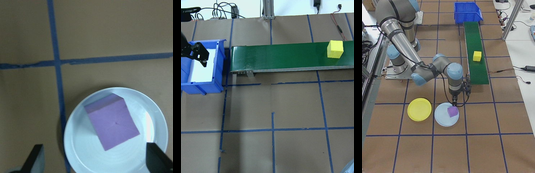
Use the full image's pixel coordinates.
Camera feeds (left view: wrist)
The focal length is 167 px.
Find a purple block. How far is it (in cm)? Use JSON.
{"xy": [111, 120], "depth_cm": 26.4}
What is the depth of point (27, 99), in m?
0.294
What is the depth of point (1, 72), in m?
0.287
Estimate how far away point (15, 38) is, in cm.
27.9
